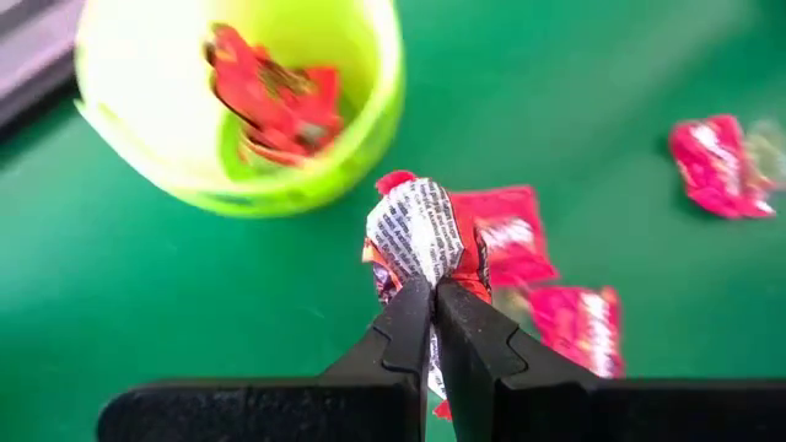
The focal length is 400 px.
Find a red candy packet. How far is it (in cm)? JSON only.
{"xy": [727, 186], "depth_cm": 29.9}
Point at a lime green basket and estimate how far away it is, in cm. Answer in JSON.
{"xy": [151, 106], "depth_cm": 21.1}
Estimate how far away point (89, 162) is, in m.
0.289
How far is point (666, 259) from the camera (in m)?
0.296
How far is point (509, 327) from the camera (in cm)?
7.5
